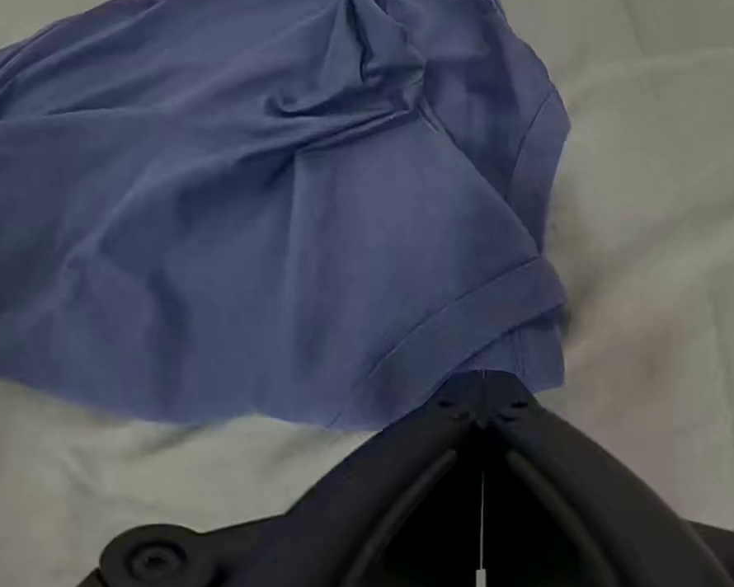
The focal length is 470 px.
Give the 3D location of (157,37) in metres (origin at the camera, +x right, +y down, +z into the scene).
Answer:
(-0.152, -0.157, 0.270)

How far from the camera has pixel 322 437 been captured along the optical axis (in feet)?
0.554

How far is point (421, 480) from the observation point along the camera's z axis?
0.077 meters

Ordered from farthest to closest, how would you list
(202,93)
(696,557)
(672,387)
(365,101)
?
(202,93), (365,101), (672,387), (696,557)

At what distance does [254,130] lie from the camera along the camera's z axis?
0.209 metres

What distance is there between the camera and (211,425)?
0.600 feet

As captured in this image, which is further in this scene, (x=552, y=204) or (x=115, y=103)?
(x=115, y=103)

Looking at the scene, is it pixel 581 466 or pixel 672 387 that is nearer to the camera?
pixel 581 466

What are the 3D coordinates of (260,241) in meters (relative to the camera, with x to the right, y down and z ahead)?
(-0.045, -0.020, 0.198)

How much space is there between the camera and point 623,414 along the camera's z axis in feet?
0.490

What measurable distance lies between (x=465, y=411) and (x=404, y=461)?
20 millimetres

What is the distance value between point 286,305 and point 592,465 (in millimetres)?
133

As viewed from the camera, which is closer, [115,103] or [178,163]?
[178,163]

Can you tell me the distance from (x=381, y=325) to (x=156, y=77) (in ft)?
0.686

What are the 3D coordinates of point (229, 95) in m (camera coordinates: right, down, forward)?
(-0.076, -0.097, 0.226)

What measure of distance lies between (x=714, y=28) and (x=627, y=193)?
14.9 cm

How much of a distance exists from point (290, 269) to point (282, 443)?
66 millimetres

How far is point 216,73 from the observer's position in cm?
23.5

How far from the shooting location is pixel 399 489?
75mm

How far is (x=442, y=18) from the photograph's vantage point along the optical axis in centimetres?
21.2

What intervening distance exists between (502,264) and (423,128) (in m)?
0.070

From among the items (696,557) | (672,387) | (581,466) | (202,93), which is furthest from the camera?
(202,93)

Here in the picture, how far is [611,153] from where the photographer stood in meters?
0.184
